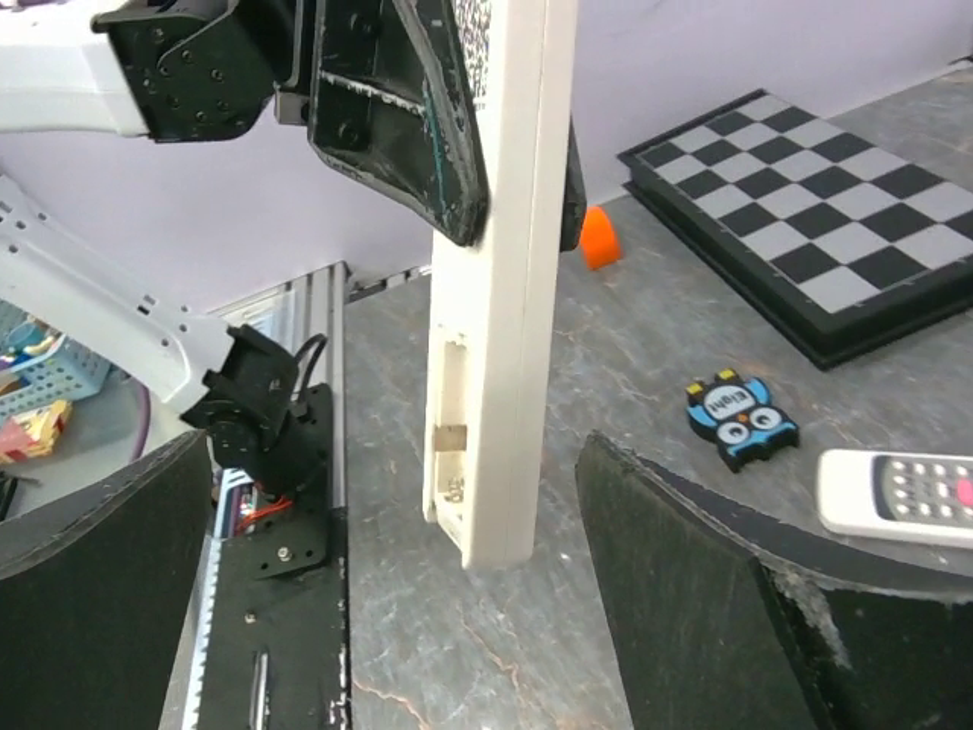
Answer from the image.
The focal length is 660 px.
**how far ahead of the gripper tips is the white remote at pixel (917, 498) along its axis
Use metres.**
Roughly 0.094 m.

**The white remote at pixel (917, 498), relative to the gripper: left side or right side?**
Right.

